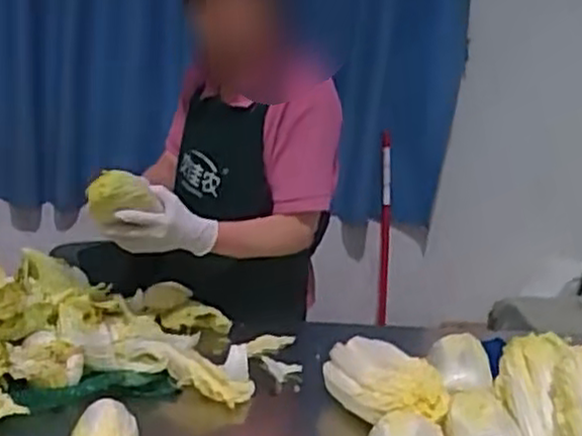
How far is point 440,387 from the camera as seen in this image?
1046 mm

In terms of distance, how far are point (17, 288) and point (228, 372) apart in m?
0.363

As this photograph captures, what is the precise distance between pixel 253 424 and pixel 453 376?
313 mm

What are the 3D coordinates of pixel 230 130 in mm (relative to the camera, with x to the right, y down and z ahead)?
(-112, -162, 1379)

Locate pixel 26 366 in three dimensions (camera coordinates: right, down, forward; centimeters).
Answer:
(-37.5, 21.2, 103.6)

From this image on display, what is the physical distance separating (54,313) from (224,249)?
0.314 metres

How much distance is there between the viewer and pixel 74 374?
3.475 ft

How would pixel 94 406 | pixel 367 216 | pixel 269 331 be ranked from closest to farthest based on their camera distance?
pixel 94 406
pixel 269 331
pixel 367 216

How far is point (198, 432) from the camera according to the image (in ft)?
3.655

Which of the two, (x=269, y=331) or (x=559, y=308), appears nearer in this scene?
(x=269, y=331)

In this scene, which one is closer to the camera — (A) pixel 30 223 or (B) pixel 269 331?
(B) pixel 269 331

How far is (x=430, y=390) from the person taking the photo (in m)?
1.028

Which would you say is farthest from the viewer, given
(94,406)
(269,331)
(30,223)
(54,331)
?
(30,223)

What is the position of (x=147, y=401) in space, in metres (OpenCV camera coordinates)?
(-0.215, 0.273, 1.105)

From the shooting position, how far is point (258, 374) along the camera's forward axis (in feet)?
4.057

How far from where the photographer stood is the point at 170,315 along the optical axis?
50.38 inches

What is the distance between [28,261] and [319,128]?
1.735 ft

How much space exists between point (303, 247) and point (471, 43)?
1.053m

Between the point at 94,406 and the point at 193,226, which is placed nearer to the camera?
the point at 94,406

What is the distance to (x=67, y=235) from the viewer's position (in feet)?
5.526

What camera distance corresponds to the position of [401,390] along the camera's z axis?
1.035 metres

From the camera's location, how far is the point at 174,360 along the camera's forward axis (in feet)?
3.707

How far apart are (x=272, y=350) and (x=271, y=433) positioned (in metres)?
0.165
